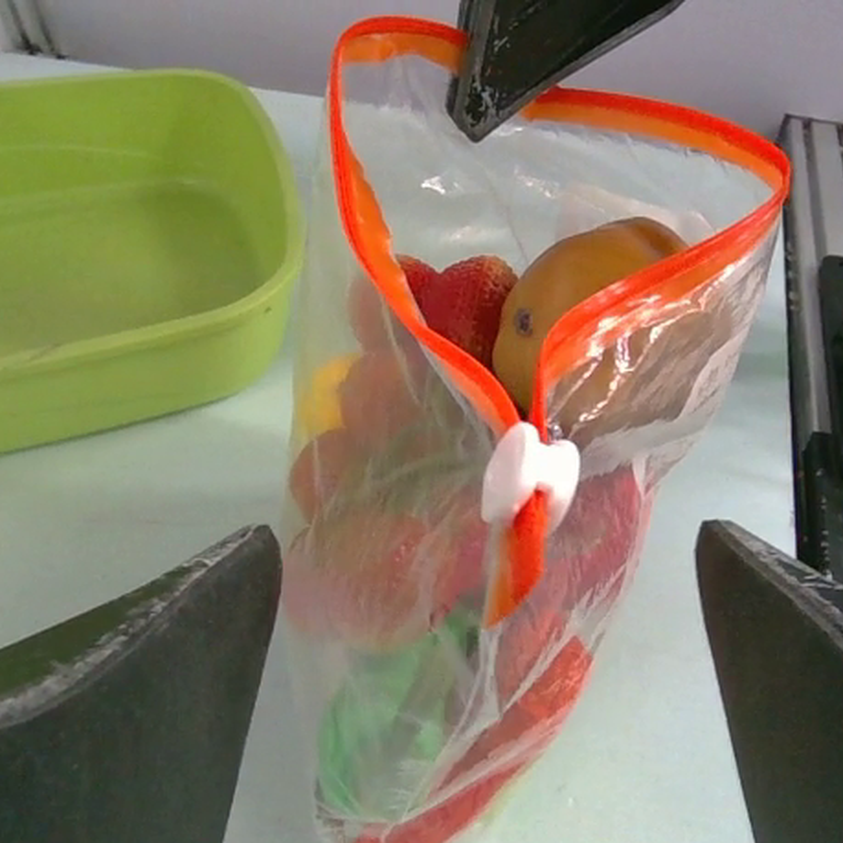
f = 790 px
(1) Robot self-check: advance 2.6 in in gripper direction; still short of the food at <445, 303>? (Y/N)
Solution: Y.
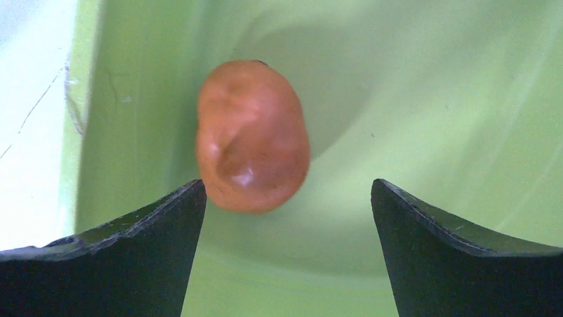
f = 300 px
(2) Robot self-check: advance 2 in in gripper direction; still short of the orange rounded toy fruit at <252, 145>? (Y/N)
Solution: N.
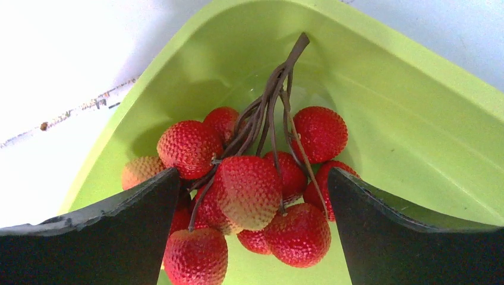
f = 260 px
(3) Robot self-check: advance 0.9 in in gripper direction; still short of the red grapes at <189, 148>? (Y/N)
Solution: N.
